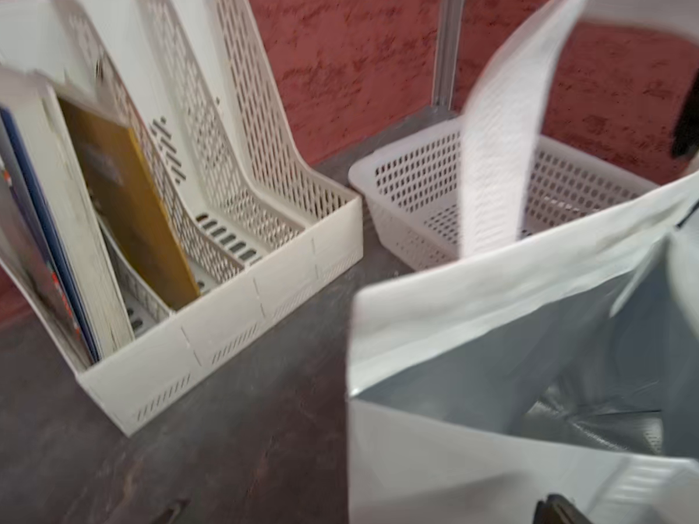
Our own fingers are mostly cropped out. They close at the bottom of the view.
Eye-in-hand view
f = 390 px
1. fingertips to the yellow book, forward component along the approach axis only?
0.257 m
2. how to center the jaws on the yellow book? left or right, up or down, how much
left 0.201 m, then up 0.039 m
